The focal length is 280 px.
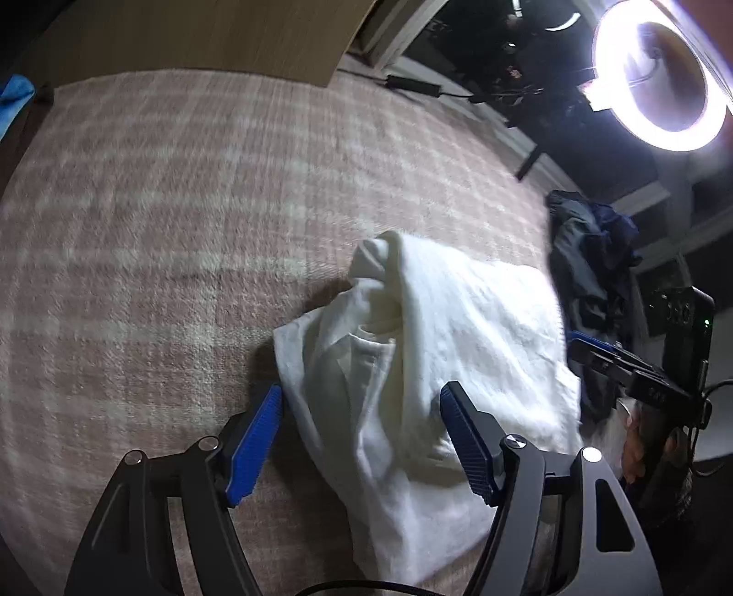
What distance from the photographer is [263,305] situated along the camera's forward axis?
13.9cm

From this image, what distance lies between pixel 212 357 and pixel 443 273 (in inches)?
4.75

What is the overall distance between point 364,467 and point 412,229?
6.45 inches

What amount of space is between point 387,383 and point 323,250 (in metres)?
0.088

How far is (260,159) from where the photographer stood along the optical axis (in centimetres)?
16.0

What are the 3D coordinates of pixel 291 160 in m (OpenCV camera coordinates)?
(-0.049, -0.103, 0.171)

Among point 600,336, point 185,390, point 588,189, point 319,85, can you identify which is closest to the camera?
point 185,390

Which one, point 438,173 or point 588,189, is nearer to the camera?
point 438,173

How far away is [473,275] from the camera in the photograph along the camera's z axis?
0.488ft

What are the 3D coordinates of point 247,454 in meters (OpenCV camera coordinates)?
(-0.036, 0.045, 0.074)

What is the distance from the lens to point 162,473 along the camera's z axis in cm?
5.7

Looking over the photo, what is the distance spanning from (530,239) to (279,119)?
1.022ft

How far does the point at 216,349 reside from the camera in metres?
0.122

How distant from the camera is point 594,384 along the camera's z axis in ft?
0.842

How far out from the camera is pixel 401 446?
111mm

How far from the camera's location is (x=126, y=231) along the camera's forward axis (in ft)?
0.358

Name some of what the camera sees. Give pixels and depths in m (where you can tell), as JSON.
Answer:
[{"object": "white garment", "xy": [412, 367], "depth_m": 0.115}, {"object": "pink plaid blanket", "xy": [183, 229], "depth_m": 0.127}, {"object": "bright ring light", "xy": [664, 78]}]

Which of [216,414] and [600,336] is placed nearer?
[216,414]
